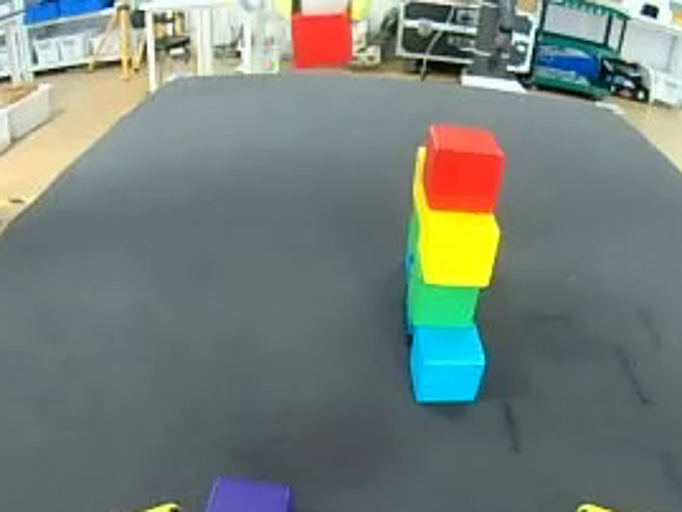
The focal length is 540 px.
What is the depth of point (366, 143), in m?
0.519
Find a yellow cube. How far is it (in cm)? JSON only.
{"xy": [460, 244], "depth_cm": 23.1}
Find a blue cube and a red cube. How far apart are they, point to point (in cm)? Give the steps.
Blue cube: at (447, 356), depth ≈ 25.2 cm
Red cube: at (465, 168), depth ≈ 22.1 cm
Offset in the image plane ≈ 8.2 cm
Depth offset = 25.2 − 22.1 = 3.1 cm
Straight-line distance = √(offset in the image plane² + depth offset²) = √(8.2² + 3.1²) = 8.8 cm
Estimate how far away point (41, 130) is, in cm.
251.6
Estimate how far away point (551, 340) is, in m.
0.314
